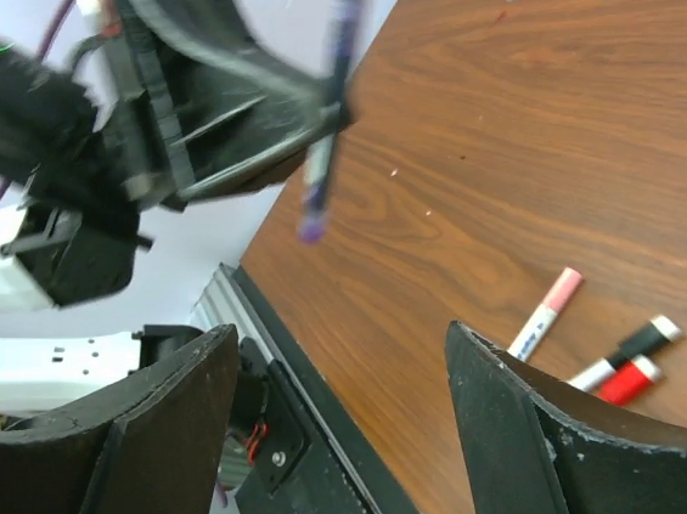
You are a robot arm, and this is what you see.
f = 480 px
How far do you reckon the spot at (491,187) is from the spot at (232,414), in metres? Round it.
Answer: 0.33
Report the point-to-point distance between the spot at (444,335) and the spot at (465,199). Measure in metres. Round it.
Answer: 0.13
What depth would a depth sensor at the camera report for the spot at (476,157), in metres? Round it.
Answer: 0.45
